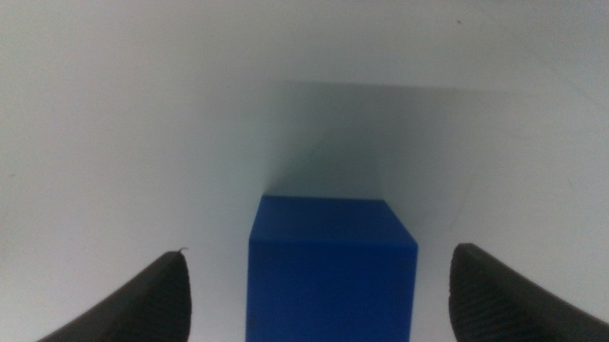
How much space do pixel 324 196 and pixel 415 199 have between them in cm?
3.7

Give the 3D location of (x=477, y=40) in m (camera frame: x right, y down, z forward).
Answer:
(0.067, -0.051, 0.167)

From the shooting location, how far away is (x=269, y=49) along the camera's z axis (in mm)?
165

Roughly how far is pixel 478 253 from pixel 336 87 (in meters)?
0.086

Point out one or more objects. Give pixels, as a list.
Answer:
- blue cube (331, 269)

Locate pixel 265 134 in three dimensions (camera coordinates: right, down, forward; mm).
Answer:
(-15, -15, 170)

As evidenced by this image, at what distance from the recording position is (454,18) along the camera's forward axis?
16.5 cm

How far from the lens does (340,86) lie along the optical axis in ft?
0.553

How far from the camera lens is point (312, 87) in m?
0.168

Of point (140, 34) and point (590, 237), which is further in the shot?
point (590, 237)

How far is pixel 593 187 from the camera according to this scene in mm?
177

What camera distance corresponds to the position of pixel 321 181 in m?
0.178

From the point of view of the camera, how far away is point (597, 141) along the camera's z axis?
0.174 m

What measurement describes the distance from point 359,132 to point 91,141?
104 millimetres

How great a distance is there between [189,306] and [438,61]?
125 millimetres

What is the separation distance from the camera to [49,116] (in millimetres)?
166
